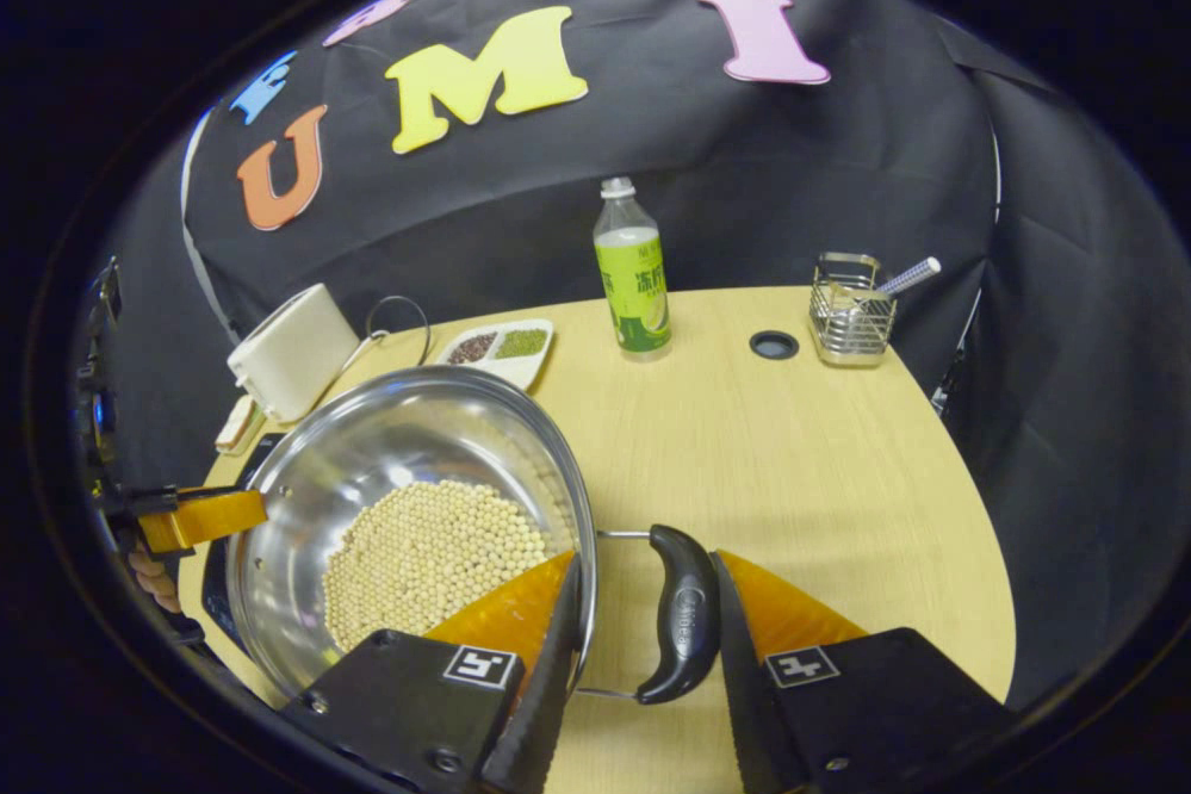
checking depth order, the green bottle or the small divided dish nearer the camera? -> the green bottle
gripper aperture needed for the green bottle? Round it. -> 2 inches
